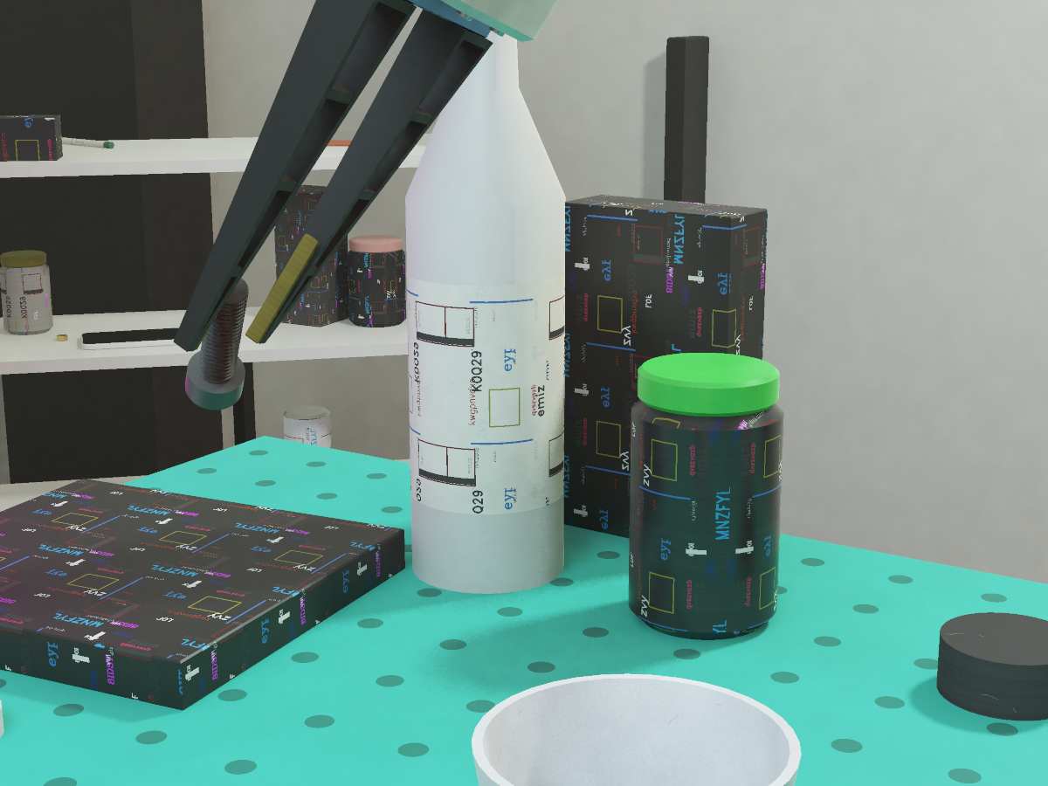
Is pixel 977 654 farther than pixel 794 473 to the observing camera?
No

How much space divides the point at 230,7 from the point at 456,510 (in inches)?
133.59

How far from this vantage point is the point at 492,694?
26.78 inches

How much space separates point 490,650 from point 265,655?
9.8 cm

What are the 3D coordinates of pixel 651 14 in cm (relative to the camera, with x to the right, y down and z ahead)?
(26.1, -77.2, 336.1)

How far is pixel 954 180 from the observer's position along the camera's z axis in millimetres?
3093

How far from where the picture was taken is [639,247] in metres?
0.829

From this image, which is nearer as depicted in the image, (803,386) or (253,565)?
(253,565)

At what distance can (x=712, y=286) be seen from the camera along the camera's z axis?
80.9 centimetres

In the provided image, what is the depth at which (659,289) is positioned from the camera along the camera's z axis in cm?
82.7

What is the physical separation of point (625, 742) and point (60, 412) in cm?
294.7

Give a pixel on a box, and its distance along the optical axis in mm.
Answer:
(171,586), 741 mm

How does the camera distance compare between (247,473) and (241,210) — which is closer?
(241,210)

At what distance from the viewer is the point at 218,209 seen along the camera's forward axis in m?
4.115

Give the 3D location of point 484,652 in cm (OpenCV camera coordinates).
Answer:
(-1.7, 11.4, 72.3)

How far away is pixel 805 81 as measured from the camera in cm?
321.2

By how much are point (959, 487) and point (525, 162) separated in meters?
2.616

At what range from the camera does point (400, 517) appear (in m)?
0.904
